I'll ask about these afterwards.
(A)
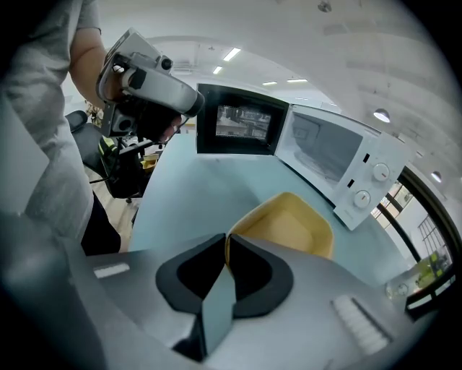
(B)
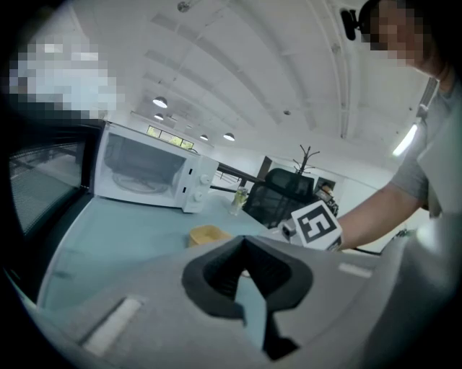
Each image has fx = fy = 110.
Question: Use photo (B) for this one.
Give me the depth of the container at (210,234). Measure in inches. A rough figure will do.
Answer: roughly 13 in

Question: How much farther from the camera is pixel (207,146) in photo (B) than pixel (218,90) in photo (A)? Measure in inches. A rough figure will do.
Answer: 243 in

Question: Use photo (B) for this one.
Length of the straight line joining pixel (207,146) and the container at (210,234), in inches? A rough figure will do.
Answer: roughly 270 in

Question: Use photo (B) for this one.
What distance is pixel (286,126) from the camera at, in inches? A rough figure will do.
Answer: roughly 169 in

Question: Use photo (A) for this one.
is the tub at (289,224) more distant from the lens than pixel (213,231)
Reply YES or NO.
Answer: NO

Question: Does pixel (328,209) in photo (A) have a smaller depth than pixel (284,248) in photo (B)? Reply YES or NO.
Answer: NO

